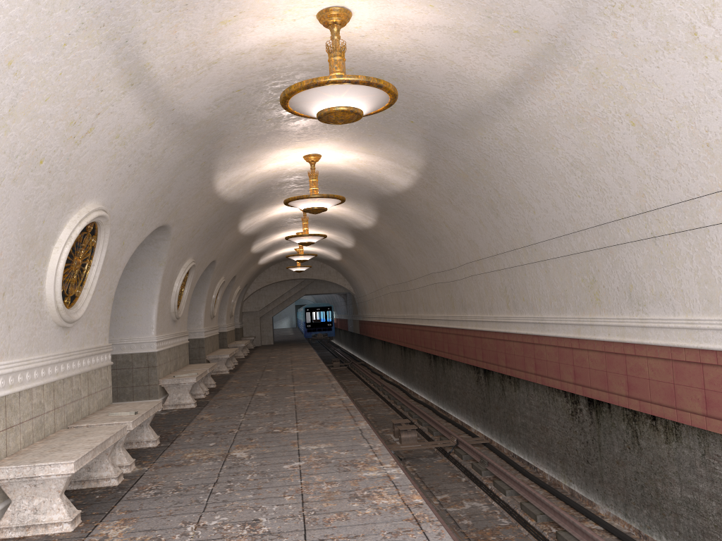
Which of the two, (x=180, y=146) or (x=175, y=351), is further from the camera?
(x=175, y=351)

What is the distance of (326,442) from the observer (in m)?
7.01

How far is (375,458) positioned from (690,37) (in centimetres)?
443

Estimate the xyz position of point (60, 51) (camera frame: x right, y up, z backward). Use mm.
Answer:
(-1911, 1396, -3974)

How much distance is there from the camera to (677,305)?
5.46m

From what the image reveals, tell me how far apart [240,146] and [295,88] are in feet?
12.3

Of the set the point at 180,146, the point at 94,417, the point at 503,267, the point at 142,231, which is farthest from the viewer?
the point at 503,267

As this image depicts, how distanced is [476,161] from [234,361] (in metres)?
13.2

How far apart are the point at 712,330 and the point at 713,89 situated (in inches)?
77.0

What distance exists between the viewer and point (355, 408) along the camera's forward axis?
9.28 m

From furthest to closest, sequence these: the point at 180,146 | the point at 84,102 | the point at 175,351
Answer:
the point at 175,351 > the point at 180,146 > the point at 84,102

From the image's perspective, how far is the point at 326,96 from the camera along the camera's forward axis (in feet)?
16.5

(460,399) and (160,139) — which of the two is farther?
(460,399)

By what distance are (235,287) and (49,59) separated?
1938cm

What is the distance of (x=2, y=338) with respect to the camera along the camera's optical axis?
478cm

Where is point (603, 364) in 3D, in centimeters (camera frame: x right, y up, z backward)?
(266, -103, -684)

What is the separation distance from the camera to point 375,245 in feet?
57.4

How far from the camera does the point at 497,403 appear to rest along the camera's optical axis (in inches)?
424

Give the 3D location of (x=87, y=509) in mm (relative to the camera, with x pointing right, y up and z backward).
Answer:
(-2189, -1913, -4997)

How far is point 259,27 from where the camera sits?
534 centimetres

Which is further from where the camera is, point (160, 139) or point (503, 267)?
point (503, 267)

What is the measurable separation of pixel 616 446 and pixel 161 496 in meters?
4.76

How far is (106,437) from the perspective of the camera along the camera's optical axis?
5354 millimetres
